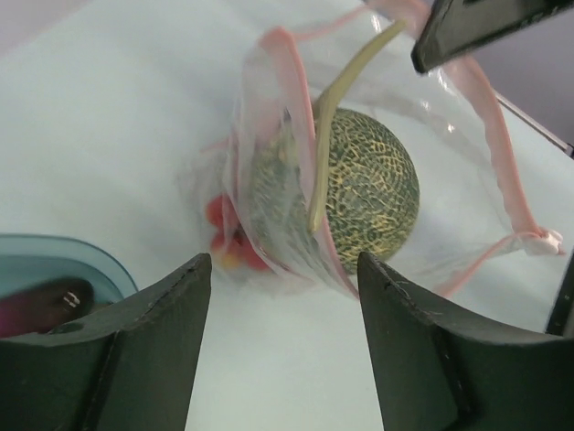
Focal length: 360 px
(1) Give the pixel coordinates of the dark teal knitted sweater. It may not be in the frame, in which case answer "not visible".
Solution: not visible
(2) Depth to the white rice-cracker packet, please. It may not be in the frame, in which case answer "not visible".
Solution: not visible
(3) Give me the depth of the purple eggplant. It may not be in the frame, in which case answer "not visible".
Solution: About 281 millimetres
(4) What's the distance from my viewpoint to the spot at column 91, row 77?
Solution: About 403 millimetres
